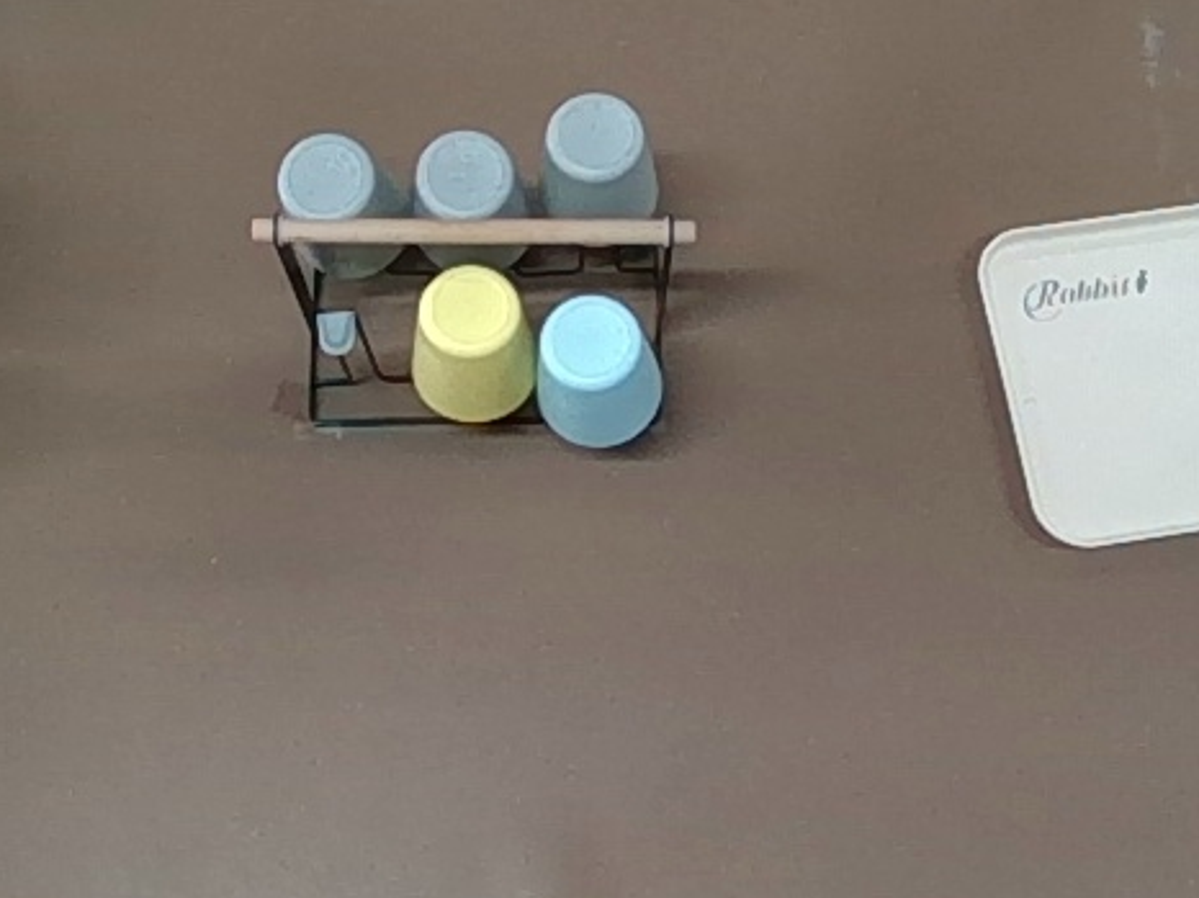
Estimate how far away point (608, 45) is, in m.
1.20
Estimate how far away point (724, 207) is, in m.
1.16
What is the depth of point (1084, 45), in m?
1.20
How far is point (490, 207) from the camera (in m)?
0.97
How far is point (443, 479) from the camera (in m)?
1.09
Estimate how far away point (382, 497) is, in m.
1.09
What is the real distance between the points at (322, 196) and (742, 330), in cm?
31.2
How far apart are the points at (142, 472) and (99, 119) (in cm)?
26.3
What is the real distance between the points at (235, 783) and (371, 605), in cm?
13.6
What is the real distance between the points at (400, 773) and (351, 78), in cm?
48.3
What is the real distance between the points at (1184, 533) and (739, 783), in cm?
33.0
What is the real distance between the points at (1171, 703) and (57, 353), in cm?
75.3
